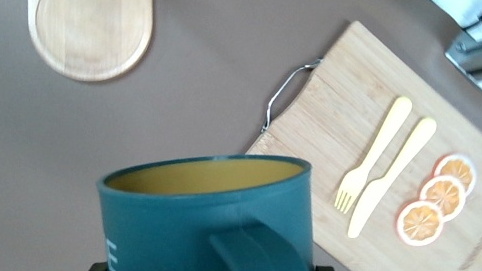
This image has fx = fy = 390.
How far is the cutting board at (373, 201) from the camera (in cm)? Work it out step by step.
True size: about 23.7 cm
Edges: (328, 252), (455, 109)
Size in the image = sqrt((455 - 328)^2 + (252 - 109)^2) = 191 px
Distance from the camera = focal length * true size / size in the image = 390 * 23.7 / 191 = 48.4 cm
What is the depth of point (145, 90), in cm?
45.4
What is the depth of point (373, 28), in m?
0.48
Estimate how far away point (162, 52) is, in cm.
45.6
